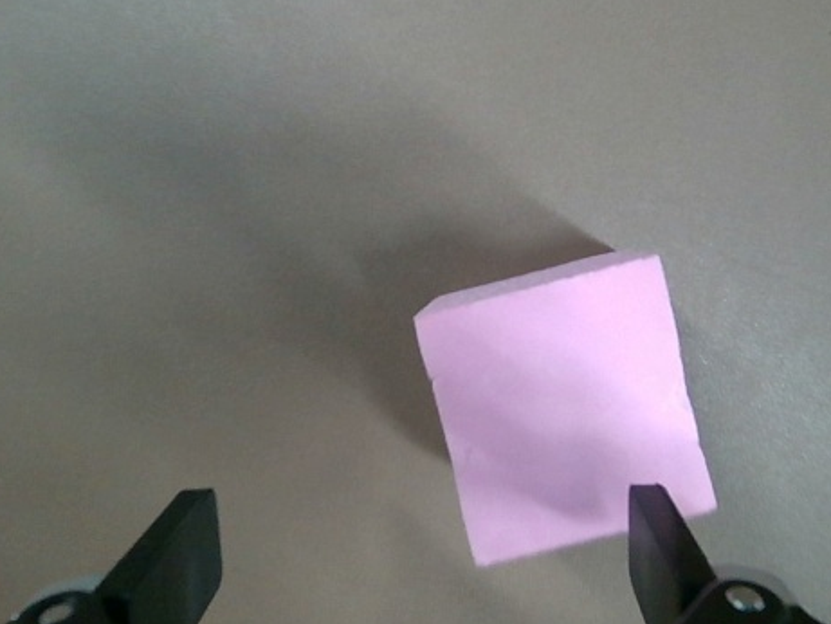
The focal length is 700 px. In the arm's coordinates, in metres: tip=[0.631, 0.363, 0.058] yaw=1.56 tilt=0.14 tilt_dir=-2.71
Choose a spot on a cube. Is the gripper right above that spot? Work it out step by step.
Cube: pixel (563, 408)
Going straight down, the gripper lands at: (447, 432)
Offset right in the picture ≈ 0.033 m
Offset up in the picture ≈ 0.021 m
Picture right, in the arm's axes = (cos(yaw), sin(yaw)) = (cos(1.56), sin(1.56)) = (0.011, 1.000)
Picture up, in the arm's axes = (-sin(yaw), cos(yaw)) = (-1.000, 0.011)
Move = offset right × picture right + offset up × picture up = 0.033 × (0.011, 1.000) + 0.021 × (-1.000, 0.011) = (-0.021, 0.033) m
Target = tip + move = (0.631, 0.363) + (-0.021, 0.033) = (0.610, 0.396) m
Distance to move = √((-0.021)² + 0.033²) = 0.039 m
Lined up (within 0.02 m)? 0.039 ≥ 0.02, so no
